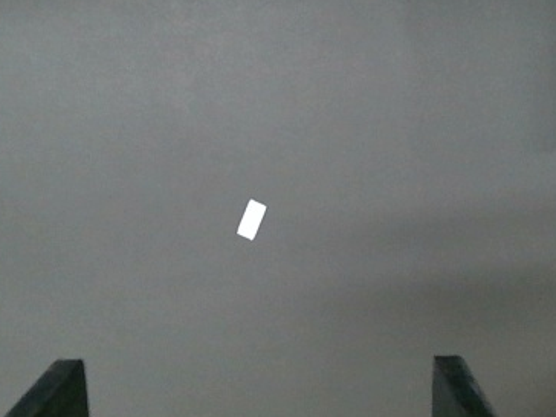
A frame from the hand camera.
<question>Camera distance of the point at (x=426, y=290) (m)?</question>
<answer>0.573</answer>
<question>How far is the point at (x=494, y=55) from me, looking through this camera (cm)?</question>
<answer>52.3</answer>
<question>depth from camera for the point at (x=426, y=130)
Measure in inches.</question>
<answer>21.3</answer>
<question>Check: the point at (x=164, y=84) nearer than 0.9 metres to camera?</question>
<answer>yep</answer>
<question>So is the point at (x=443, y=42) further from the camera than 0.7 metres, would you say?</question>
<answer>nope</answer>
